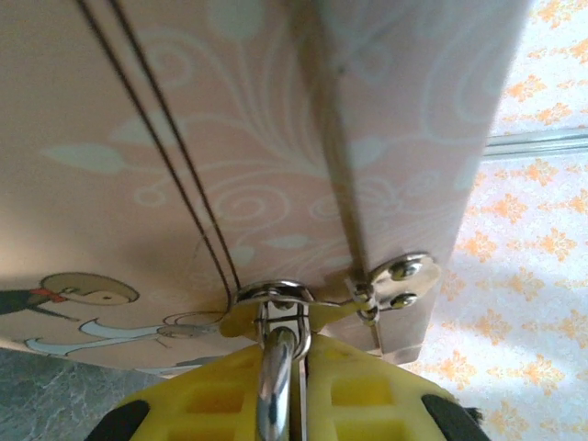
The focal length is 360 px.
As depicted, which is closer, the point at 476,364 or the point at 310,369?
the point at 310,369

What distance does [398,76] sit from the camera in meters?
0.034

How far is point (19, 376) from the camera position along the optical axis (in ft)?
0.373

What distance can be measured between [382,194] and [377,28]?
0.071 feet

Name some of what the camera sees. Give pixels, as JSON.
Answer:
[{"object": "padlock", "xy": [273, 386]}]

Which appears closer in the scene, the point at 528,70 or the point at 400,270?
the point at 400,270

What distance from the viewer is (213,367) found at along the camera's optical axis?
0.074 metres

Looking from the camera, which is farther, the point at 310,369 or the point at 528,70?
the point at 528,70

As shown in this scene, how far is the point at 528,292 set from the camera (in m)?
0.608

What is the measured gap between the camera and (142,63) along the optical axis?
31mm

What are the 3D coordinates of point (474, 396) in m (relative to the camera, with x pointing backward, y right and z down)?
(-0.570, 0.295, 0.279)

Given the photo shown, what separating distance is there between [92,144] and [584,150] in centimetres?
85.7

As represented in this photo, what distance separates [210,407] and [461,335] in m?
0.643

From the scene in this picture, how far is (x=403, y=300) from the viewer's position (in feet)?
0.230

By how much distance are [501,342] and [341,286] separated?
65.0 cm

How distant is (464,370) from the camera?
587 millimetres

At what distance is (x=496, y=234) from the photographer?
658 millimetres

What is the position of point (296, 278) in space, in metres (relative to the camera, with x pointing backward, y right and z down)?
(-0.064, 0.001, 0.010)
